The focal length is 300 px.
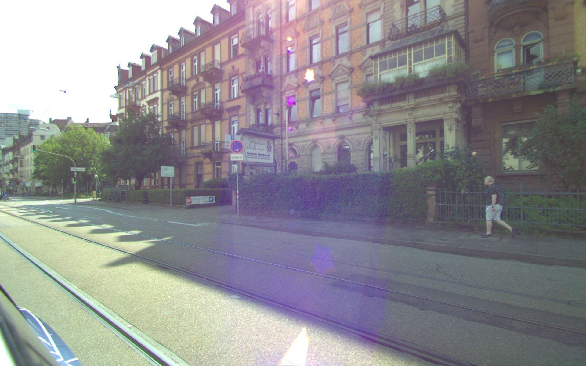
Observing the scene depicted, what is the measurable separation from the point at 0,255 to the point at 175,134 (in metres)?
27.8

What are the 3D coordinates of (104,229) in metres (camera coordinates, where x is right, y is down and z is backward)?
(-7.40, 1.85, -12.26)

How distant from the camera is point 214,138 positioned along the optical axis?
29.1 meters

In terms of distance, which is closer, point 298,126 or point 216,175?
point 298,126

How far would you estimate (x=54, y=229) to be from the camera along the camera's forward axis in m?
12.1

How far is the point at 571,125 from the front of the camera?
8.68 meters

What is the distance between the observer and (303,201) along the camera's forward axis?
13967mm

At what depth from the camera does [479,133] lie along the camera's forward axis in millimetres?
14383

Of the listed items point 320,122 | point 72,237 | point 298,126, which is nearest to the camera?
point 72,237

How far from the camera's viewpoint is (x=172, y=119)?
3256 centimetres

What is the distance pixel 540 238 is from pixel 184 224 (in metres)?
12.5

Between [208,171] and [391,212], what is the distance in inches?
846

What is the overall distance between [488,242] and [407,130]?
7915 millimetres

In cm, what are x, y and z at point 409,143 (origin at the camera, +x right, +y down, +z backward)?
(661, -205, -1663)

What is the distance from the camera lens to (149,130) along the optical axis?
32.8 m

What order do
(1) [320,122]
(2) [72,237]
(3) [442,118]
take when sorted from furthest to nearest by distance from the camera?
(1) [320,122] → (3) [442,118] → (2) [72,237]

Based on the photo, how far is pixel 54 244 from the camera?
28.6ft

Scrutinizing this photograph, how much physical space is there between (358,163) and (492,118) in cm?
711

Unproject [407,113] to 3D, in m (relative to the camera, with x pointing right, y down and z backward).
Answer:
(5.79, -3.22, -14.81)

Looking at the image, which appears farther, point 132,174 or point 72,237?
point 132,174

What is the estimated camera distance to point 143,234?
1044 cm

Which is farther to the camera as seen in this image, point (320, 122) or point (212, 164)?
point (212, 164)

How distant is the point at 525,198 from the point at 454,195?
2.17m
